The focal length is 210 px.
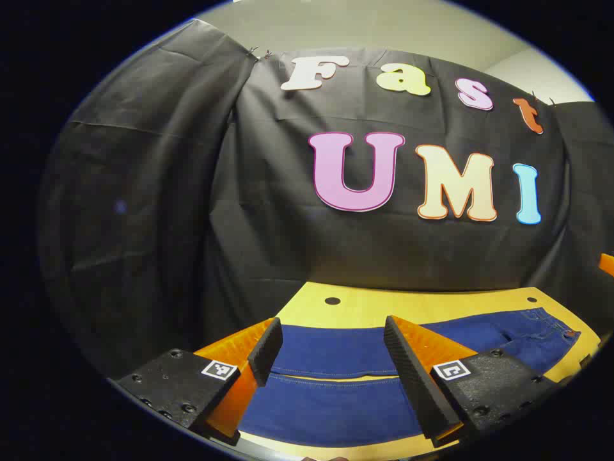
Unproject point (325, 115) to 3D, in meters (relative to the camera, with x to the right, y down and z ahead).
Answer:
(0.048, -0.429, 0.574)

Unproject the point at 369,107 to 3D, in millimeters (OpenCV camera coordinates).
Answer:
(189, -463, 535)

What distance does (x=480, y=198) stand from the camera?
1.577 feet

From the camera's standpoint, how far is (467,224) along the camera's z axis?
514mm

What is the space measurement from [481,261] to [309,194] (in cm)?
65.4

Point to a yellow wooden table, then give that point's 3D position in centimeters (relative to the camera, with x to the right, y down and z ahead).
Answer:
[368,307], at (17.6, 25.9, 54.2)

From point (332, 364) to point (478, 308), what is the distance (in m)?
0.532

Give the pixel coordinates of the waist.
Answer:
[551,330]

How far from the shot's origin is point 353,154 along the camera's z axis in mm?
578

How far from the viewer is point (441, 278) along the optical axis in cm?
57.2

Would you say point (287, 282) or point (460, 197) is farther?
point (287, 282)

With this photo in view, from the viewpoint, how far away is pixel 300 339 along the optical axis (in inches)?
15.73

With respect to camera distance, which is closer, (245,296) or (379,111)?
(379,111)

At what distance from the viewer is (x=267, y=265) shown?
731 millimetres

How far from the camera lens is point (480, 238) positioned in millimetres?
502

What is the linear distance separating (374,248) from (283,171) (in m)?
0.410

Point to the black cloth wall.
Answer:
(196, 211)

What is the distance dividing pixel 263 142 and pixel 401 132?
1.522ft

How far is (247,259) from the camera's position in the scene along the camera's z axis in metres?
0.739
